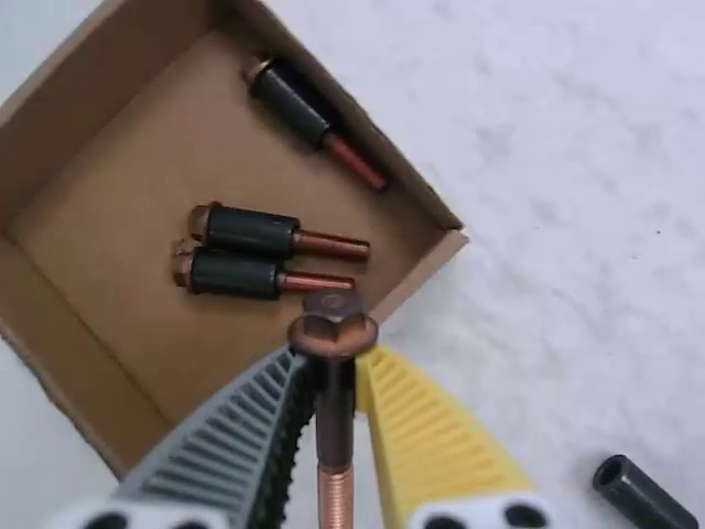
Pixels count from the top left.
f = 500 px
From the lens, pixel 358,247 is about 20.5 cm away.
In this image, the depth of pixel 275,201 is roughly 21.6 cm.
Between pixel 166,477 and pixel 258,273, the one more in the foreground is pixel 166,477.
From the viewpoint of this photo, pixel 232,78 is 21.8 cm away.
